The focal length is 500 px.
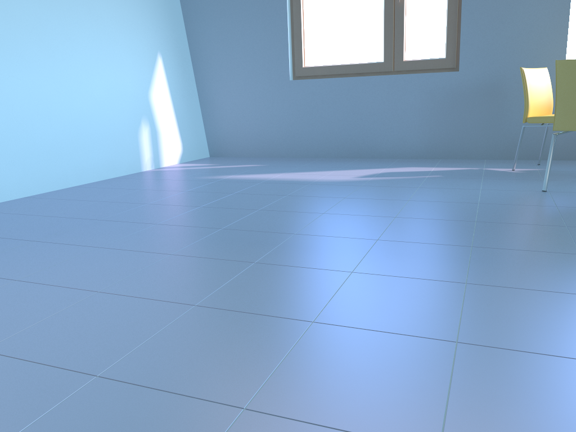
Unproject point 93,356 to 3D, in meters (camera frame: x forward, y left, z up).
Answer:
(1.15, 0.45, -0.32)

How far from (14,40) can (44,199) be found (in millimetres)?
1017

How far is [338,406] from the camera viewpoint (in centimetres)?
93

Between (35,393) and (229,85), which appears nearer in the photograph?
(35,393)

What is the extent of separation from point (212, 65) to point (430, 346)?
13.9 feet

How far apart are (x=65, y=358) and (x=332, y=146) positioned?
145 inches

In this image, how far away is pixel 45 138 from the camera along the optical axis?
334 cm

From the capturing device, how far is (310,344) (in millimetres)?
1171

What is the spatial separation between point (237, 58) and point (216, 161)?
997mm

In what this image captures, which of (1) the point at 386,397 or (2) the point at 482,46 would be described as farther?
(2) the point at 482,46

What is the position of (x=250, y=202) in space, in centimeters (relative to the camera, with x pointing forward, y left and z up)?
(278, 21, 7)

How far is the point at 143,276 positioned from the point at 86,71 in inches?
100.0

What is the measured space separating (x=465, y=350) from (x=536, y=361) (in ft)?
0.47

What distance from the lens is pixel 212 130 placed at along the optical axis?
197 inches

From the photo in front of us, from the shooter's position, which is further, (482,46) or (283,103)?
(283,103)

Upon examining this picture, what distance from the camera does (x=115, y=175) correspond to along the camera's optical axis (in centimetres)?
394

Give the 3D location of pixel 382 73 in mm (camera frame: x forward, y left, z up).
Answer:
(4335, -819, 1239)

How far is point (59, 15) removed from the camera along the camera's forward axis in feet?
11.4

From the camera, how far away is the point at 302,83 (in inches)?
179

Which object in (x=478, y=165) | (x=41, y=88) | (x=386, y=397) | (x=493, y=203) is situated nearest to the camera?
(x=386, y=397)

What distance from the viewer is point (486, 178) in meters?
3.27

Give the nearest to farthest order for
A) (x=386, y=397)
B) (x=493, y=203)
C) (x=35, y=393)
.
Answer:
(x=386, y=397) < (x=35, y=393) < (x=493, y=203)

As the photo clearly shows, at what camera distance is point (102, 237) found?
7.14ft
